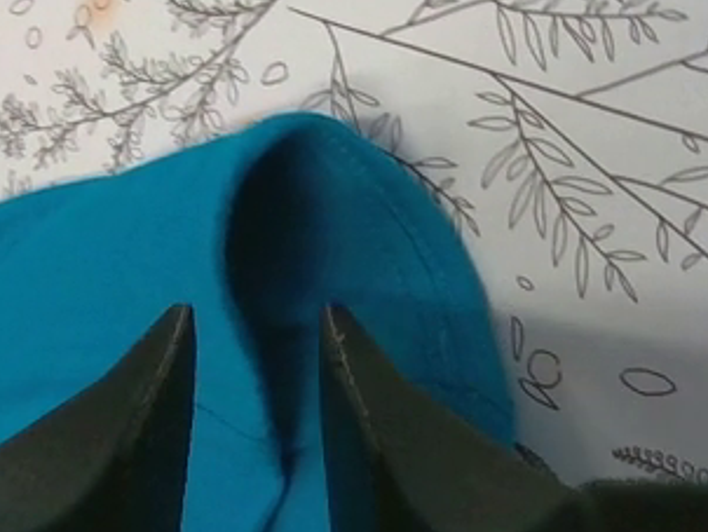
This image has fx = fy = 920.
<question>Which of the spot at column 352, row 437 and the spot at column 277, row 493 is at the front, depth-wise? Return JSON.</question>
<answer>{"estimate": "spot at column 352, row 437"}</answer>
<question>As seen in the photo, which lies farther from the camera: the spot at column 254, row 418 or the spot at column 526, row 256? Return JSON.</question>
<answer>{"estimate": "spot at column 254, row 418"}</answer>
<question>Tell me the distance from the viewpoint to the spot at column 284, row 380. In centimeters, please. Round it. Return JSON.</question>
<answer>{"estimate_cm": 18}</answer>
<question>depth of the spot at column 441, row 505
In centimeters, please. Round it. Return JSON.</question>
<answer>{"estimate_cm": 7}</answer>
